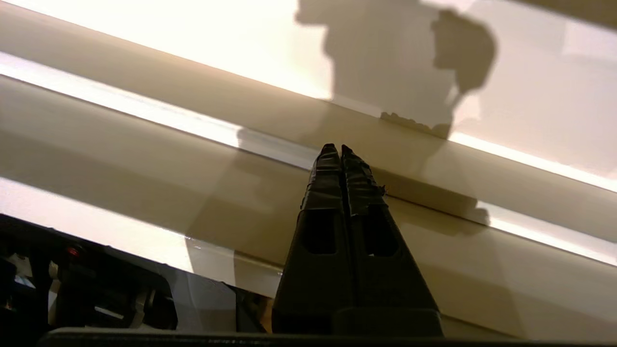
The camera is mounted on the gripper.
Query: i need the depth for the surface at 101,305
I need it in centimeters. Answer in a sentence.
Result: From where the picture was taken, the surface at 101,305 is about 47.0 cm away.
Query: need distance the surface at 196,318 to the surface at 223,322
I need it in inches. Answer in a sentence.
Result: The straight-line distance between the surface at 196,318 and the surface at 223,322 is 1.5 in.
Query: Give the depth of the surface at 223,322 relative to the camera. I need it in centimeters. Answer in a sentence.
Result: The camera is separated from the surface at 223,322 by 45.6 cm.
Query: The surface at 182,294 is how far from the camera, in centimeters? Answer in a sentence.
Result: The surface at 182,294 is at a depth of 43.7 cm.
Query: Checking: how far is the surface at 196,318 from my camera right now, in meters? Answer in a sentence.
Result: The surface at 196,318 has a depth from the camera of 0.448 m.
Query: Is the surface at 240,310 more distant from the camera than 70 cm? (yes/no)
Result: No
